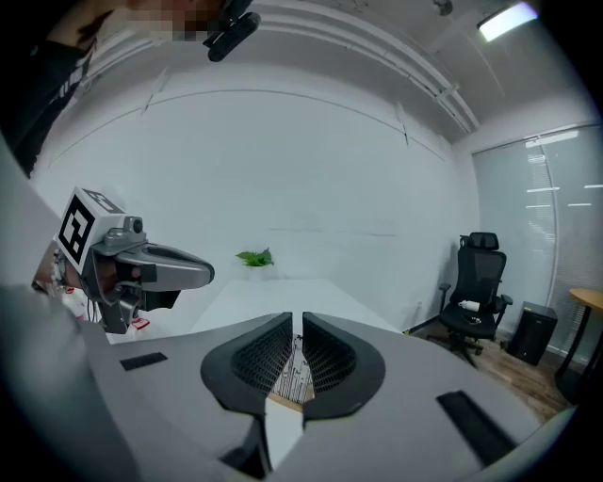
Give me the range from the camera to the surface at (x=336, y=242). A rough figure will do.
89 centimeters
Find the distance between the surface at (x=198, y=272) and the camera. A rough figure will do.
13 centimeters
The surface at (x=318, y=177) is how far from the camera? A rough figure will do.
84 centimeters
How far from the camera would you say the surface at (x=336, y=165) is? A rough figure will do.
86 centimeters
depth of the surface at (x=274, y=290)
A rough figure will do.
68 centimeters
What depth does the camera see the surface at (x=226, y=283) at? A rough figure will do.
77 centimeters
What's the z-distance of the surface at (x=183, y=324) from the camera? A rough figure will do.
71 centimeters
